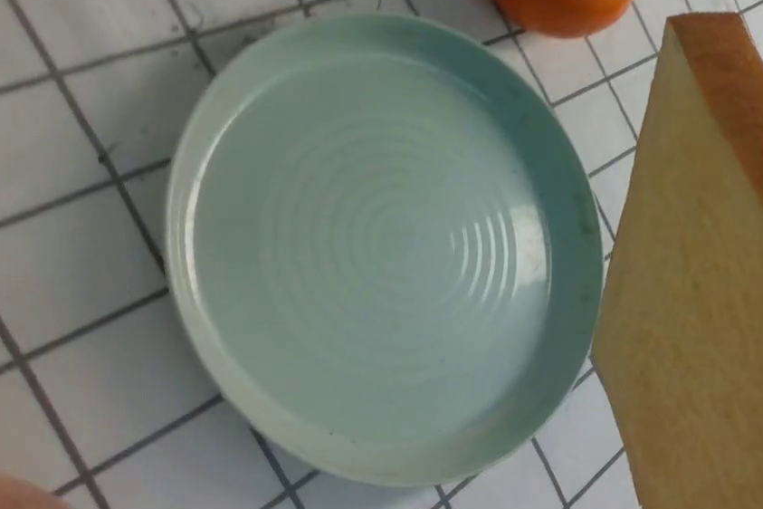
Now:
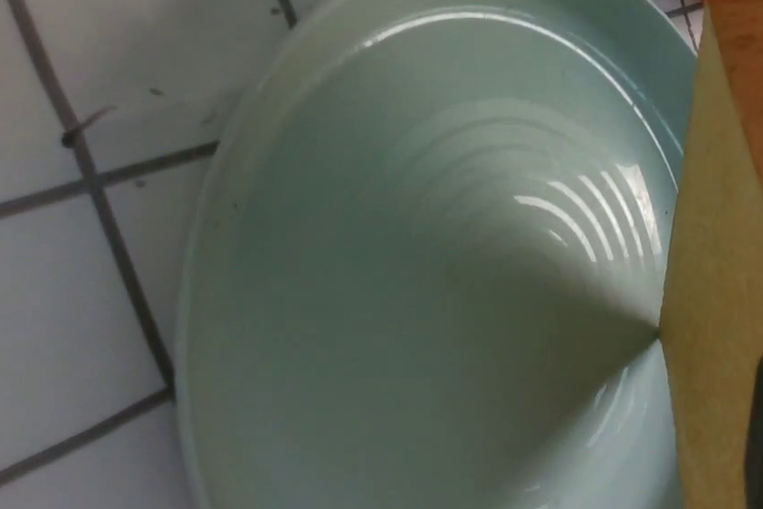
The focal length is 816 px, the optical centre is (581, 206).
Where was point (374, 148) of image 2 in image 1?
[278, 148]
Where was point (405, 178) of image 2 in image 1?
[301, 163]
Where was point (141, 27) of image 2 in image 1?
[132, 99]
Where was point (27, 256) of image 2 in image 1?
[90, 220]
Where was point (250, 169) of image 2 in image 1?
[202, 166]
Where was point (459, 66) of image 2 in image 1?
[330, 94]
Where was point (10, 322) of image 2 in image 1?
[85, 252]
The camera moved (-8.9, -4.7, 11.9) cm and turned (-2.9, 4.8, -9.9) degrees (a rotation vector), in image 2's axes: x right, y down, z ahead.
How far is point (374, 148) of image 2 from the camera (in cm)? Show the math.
In image 1: (278, 148)
Lens distortion: small
With the camera's turn undone = (278, 148) rotated by (2.9, -4.8, 9.9) degrees = (214, 44)
Shift in x = 214 - 374 = -160 px
Pixels from centre = 214 - 581 = -367 px
Depth = (focal length * move right - pixels from centre * move ahead) / shift = (816 * (-8.9) - (-367) * 11.9) / (-160) = (-7262.4 - (-4367.3)) / (-160) = -2895.1 / (-160) = 18.1 cm
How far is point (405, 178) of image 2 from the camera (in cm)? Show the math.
In image 1: (301, 163)
Lens distortion: small
With the camera's turn undone = (301, 163) rotated by (2.9, -4.8, 9.9) degrees = (236, 64)
Shift in x = 236 - 405 = -169 px
Pixels from centre = 236 - 581 = -345 px
Depth = (focal length * move right - pixels from centre * move ahead) / shift = (816 * (-8.9) - (-345) * 11.9) / (-169) = (-7262.4 - (-4105.5)) / (-169) = -3156.9 / (-169) = 18.7 cm
